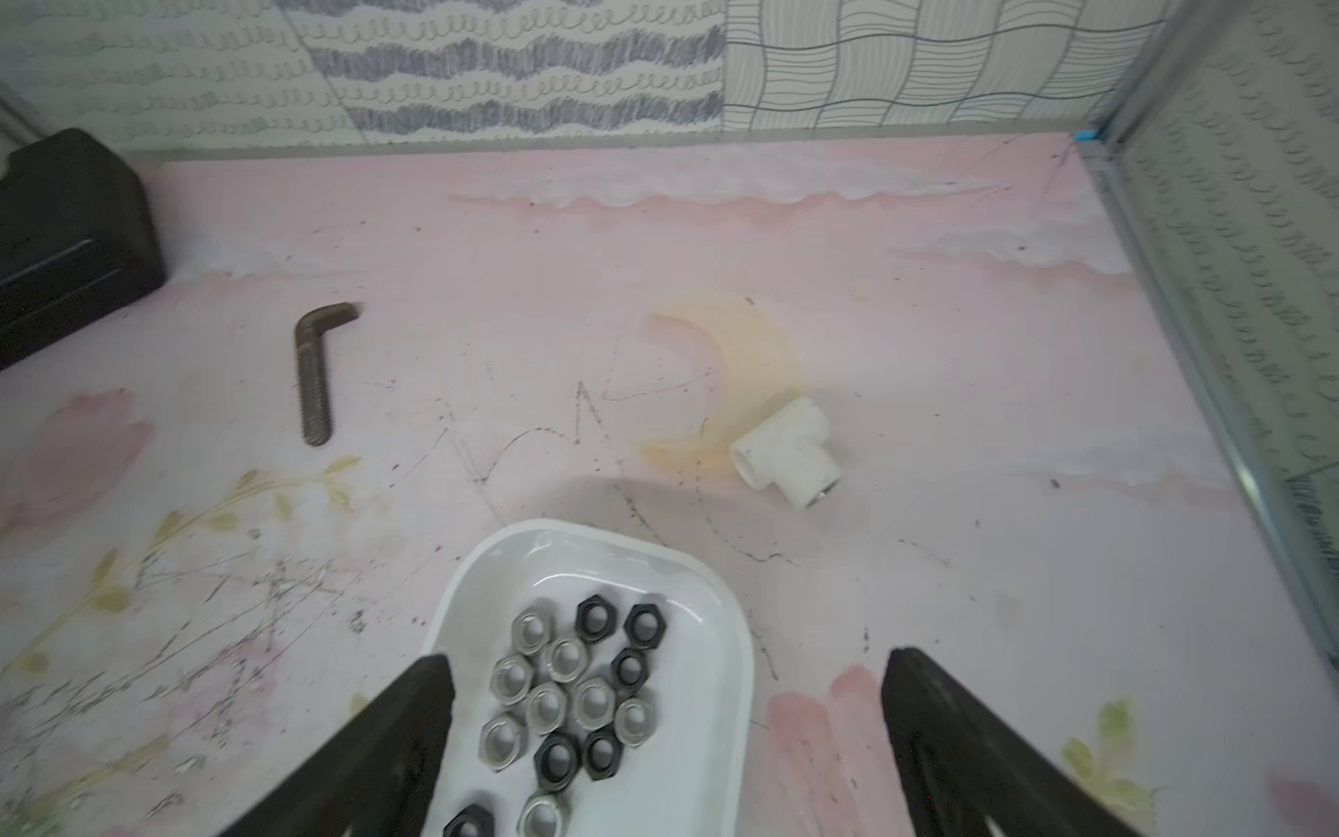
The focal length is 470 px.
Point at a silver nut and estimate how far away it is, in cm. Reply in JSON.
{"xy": [504, 734], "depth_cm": 27.8}
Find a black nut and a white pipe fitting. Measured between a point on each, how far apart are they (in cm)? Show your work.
Black nut: at (644, 626), depth ≈ 29.6 cm
White pipe fitting: at (788, 451), depth ≈ 33.9 cm
Difference in the image plane ≈ 14.3 cm
Depth difference = 33.9 − 29.6 = 4.3 cm
Straight-line distance = √(difference in the image plane² + depth difference²) = √(14.3² + 4.3²) = 14.9 cm
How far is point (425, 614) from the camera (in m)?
0.334
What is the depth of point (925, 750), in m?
0.082
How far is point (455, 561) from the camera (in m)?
0.350
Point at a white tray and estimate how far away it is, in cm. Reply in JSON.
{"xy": [671, 792], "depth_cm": 26.0}
